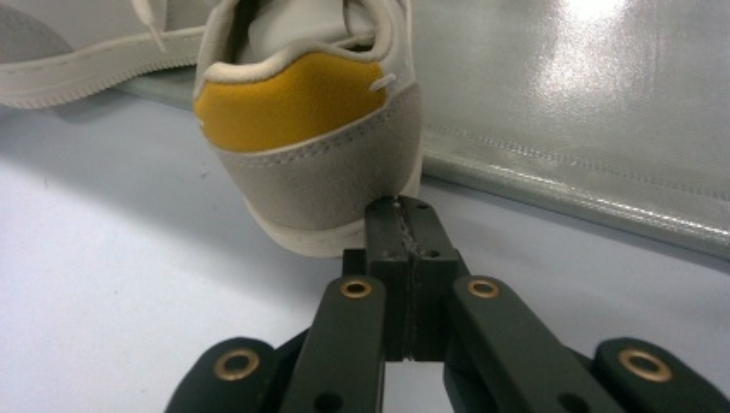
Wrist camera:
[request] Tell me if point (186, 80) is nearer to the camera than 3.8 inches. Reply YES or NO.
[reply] NO
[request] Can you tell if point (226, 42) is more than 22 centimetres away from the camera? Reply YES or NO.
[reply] NO
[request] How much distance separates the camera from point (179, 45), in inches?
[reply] It's 7.1 inches away.
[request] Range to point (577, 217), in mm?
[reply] Roughly 131 millimetres.
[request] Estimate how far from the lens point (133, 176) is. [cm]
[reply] It's about 16.5 centimetres away.
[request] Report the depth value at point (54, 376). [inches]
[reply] 4.7 inches or so.
